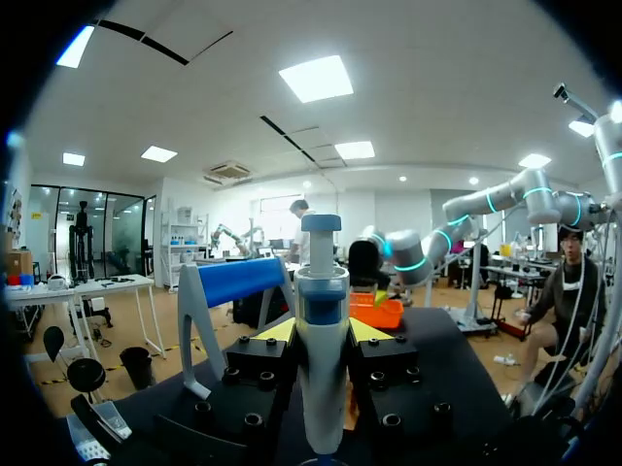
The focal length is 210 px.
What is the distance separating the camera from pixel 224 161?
3.468 m

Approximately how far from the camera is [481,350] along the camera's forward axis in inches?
53.81

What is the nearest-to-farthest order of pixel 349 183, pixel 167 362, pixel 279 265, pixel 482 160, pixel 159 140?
pixel 279 265, pixel 167 362, pixel 159 140, pixel 482 160, pixel 349 183

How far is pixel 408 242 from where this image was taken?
567 mm

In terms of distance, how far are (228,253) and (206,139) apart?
6.936 feet

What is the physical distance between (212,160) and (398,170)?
3709 mm

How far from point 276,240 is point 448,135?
17.492 feet

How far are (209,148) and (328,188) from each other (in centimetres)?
330.3

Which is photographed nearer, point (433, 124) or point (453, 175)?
point (433, 124)

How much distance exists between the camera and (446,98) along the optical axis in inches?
61.29

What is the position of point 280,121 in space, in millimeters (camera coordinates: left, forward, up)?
(532, 2355, 1605)

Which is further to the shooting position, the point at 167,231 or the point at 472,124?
the point at 167,231

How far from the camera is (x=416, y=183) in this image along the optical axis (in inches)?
178.76

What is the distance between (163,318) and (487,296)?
18.220 feet

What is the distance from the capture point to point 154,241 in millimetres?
3676

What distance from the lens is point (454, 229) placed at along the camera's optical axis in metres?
0.673

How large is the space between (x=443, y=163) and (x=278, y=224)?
4926 millimetres

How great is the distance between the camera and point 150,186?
3.852 m

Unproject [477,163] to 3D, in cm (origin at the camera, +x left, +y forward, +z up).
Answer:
(-313.3, 301.2, 159.1)

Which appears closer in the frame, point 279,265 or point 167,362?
point 279,265

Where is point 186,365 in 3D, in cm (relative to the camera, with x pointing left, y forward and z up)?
(25.7, 28.0, -23.4)

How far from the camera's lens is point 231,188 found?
5.063 m

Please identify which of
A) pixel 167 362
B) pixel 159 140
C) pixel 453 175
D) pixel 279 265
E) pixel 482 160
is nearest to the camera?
pixel 279 265
